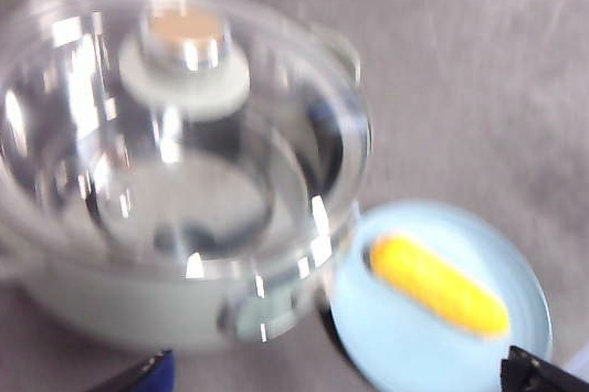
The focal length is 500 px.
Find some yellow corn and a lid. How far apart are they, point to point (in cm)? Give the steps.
Yellow corn: at (401, 262), depth ~ 42.3 cm
Lid: at (175, 138), depth ~ 39.9 cm
Offset in the image plane ~ 20.7 cm
Depth offset = 42.3 - 39.9 = 2.4 cm
Distance = sqrt(offset in the image plane**2 + depth offset**2) = sqrt(20.7**2 + 2.4**2) = 20.8 cm
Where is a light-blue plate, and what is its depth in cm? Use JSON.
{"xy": [438, 370], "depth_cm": 41.2}
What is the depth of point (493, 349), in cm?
43.3
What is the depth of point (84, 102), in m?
0.352
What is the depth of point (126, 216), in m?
0.375
